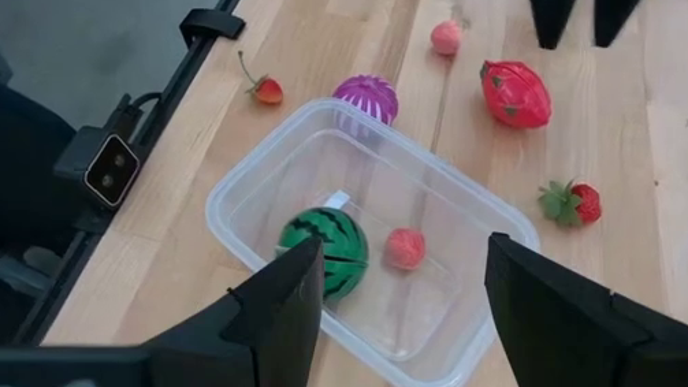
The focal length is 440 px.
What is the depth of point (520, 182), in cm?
36.1
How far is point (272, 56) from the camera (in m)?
0.419
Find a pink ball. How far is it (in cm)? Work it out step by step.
Location: (447, 32)
Edge pixels: (445, 21), (445, 55)
Span in pixels = 55 - 21 = 34 px
Actual span ≈ 3.1 cm
Distance from the camera = focal length · actual span / span in pixels = 440 · 3.1 / 34 = 40.1 cm
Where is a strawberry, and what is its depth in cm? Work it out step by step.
Location: (572, 201)
Edge pixels: (570, 182), (570, 224)
Span in pixels = 224 - 182 = 42 px
Actual span ≈ 3.3 cm
Distance from the camera = focal length · actual span / span in pixels = 440 · 3.3 / 42 = 34.6 cm
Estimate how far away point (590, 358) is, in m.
0.064
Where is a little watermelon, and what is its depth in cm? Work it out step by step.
Location: (326, 223)
Edge pixels: (296, 214), (359, 281)
Span in pixels = √((359 - 296)² + (281 - 214)²) = 92 px
Actual span ≈ 5.6 cm
Distance from the camera = focal length · actual span / span in pixels = 440 · 5.6 / 92 = 26.8 cm
